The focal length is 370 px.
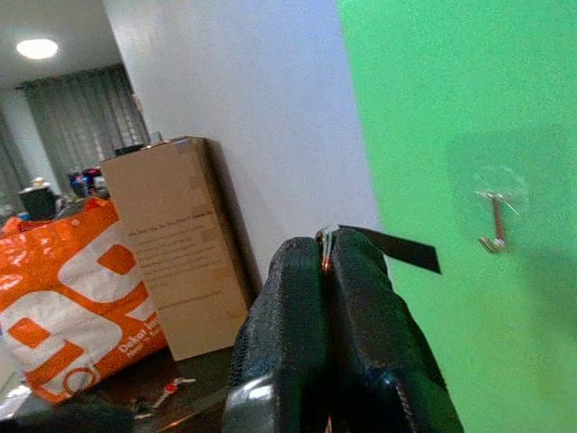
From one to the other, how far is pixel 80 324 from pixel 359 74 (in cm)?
72.5

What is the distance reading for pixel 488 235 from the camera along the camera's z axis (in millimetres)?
153

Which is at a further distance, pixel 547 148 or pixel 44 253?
pixel 44 253

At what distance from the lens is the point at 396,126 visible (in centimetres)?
18.7

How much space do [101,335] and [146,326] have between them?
0.276ft

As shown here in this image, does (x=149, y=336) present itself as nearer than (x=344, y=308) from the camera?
No

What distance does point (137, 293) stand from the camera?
72.5 cm

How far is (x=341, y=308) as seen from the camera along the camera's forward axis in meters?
0.066

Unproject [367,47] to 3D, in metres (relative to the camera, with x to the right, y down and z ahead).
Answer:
(0.042, -0.086, 0.189)

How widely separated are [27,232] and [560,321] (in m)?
0.788

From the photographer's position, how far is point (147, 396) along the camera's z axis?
64.8 centimetres

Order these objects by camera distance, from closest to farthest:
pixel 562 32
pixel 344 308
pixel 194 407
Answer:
pixel 344 308 → pixel 562 32 → pixel 194 407

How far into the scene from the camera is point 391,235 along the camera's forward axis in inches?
8.78

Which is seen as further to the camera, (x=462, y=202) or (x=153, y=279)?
(x=153, y=279)

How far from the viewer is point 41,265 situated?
0.680 metres

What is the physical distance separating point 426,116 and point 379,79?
0.125ft

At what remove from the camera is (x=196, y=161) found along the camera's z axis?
653 millimetres

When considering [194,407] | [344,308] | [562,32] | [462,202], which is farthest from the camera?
[194,407]

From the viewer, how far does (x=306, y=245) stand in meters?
0.087

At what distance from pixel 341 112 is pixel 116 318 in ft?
2.170

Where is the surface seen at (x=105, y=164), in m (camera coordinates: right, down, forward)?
(-0.333, -0.087, 0.663)

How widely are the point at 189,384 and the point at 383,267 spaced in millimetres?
659

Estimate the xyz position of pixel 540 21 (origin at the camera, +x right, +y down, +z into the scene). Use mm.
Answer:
(78, -59, 112)
